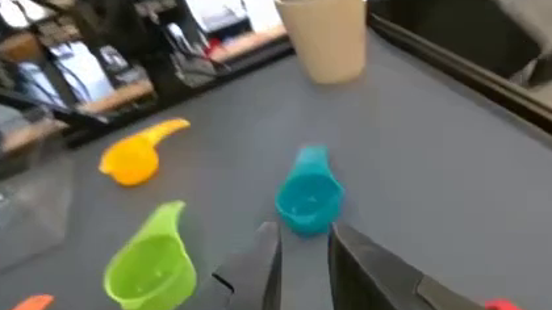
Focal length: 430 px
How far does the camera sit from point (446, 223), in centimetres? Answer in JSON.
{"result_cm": 34.2}
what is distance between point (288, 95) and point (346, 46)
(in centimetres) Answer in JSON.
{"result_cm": 8.9}
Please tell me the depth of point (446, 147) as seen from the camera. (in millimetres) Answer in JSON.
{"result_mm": 402}
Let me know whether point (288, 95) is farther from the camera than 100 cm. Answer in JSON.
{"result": false}
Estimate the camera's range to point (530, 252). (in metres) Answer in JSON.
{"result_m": 0.306}
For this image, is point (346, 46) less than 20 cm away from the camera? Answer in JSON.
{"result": false}
